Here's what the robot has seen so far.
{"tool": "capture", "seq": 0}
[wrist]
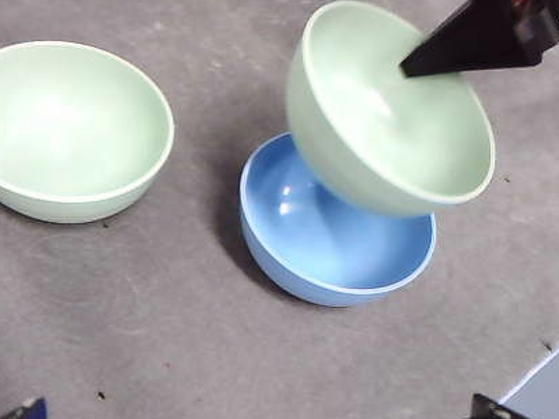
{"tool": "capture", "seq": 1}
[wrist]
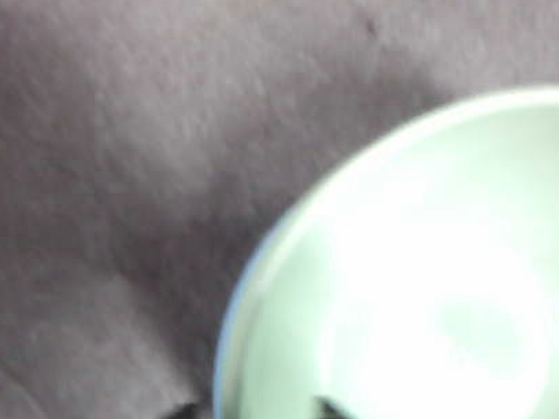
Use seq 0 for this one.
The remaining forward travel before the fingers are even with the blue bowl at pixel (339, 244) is 323 mm.
